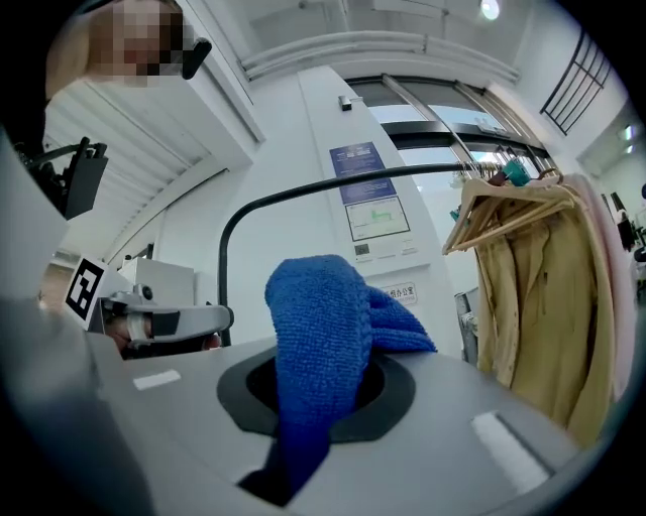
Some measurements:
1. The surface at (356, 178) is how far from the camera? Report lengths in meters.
0.346
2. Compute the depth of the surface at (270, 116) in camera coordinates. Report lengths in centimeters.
123.5
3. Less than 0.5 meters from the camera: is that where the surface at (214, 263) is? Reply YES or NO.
NO
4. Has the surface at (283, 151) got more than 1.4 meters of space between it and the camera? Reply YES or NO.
NO
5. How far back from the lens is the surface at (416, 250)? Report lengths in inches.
26.3
